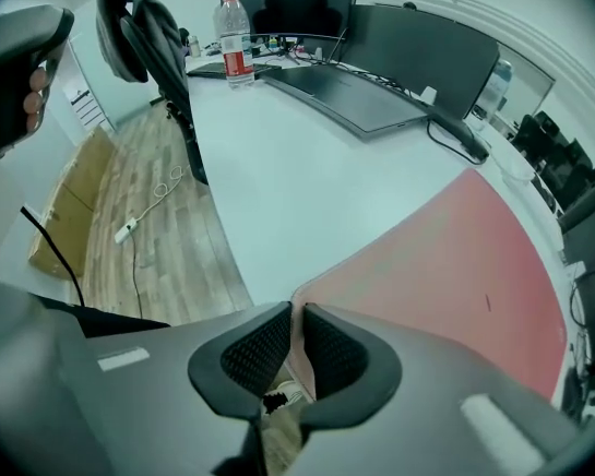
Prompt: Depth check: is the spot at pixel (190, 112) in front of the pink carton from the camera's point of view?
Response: I can't tell, because I don't see any pink carton.

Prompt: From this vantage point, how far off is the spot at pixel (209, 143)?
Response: Roughly 19.4 cm

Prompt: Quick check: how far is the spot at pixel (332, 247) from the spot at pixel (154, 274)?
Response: Roughly 118.4 cm

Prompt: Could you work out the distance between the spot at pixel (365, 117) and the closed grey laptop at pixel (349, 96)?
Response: Roughly 8.2 cm

